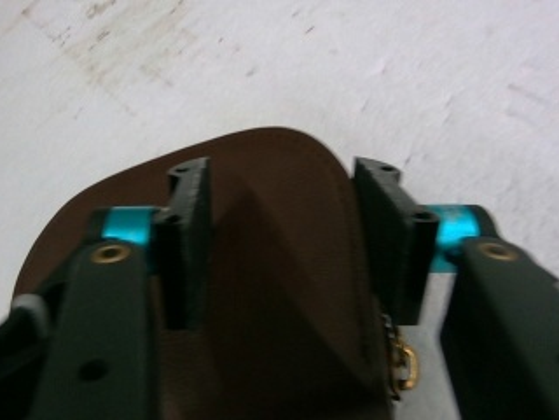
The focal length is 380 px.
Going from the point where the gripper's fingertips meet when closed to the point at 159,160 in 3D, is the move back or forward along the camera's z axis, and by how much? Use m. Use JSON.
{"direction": "forward", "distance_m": 0.037}

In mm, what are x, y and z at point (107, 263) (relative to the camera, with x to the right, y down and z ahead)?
(-32, 10, 67)

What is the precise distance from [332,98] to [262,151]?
4.1 centimetres

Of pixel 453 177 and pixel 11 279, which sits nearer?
pixel 453 177

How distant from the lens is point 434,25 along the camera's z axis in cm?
15.1

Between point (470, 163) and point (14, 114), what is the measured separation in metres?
0.228

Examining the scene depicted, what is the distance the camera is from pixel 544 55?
133 millimetres

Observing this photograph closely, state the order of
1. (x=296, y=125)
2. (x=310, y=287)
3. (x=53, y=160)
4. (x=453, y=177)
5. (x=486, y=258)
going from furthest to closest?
(x=53, y=160)
(x=296, y=125)
(x=453, y=177)
(x=310, y=287)
(x=486, y=258)

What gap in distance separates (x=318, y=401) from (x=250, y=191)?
0.207 ft

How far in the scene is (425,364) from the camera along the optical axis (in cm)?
9.5

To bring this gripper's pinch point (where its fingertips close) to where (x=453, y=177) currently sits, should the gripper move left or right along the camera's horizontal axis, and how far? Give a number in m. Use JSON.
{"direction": "right", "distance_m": 0.054}

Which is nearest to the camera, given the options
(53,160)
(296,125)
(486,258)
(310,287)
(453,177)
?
(486,258)

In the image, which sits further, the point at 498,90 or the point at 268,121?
the point at 268,121

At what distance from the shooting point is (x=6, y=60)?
234mm

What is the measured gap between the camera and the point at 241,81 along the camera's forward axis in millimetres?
167

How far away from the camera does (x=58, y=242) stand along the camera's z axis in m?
0.144

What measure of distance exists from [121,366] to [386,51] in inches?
5.76

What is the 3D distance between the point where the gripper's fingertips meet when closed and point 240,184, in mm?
24

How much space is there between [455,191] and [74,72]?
0.665 feet

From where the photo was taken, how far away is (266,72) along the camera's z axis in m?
0.165

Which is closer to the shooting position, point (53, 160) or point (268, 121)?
point (268, 121)

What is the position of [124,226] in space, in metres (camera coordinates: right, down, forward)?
(-0.034, 0.004, 0.080)

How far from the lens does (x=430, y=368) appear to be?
3.69 inches

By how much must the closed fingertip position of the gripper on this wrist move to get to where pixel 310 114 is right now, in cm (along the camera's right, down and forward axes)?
(1.1, -4.4, 3.7)

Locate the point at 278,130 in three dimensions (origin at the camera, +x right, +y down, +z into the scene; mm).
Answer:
(-1, -27, 130)

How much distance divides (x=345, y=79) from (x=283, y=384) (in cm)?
11.3

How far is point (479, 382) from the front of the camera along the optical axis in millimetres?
65
